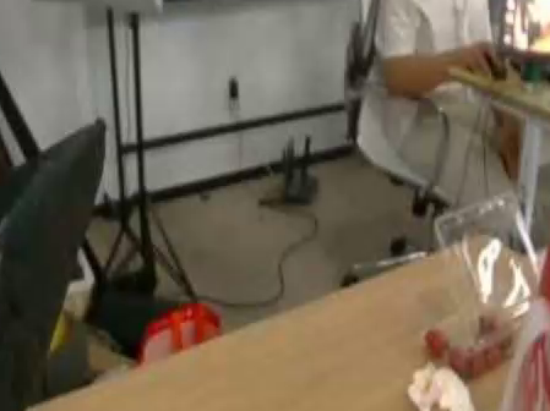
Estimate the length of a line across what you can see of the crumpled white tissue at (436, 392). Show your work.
True size ≈ 7.1 cm
Edges: (410, 383), (475, 407)
Size in pixels = √((475 - 410)² + (407 - 383)²) = 69 px
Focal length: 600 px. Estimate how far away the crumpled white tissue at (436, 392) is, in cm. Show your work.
Distance = focal length · true size / size in pixels = 600 · 7.1 / 69 = 61.7 cm
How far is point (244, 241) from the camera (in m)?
2.79
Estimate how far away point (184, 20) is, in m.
2.97
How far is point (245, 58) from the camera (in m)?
3.18
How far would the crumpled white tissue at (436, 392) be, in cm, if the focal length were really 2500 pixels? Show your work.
Distance = focal length · true size / size in pixels = 2500 · 7.1 / 69 = 257.2 cm
